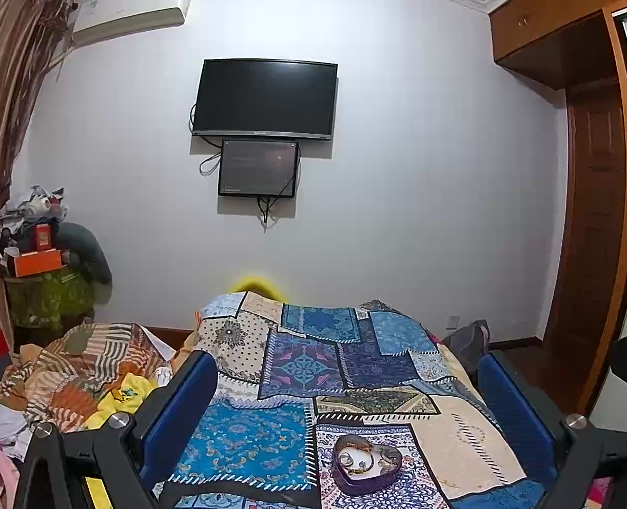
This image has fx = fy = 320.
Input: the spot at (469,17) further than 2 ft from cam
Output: Yep
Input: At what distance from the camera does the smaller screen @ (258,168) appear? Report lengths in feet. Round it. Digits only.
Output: 5
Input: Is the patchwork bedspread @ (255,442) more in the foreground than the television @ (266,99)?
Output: Yep
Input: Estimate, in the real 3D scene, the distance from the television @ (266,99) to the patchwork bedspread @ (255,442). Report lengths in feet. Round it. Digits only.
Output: 5
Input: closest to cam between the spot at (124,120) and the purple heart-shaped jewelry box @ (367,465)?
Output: purple heart-shaped jewelry box @ (367,465)
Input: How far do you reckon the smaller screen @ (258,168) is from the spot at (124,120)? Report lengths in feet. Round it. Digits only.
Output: 3
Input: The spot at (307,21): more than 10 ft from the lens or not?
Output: Nope
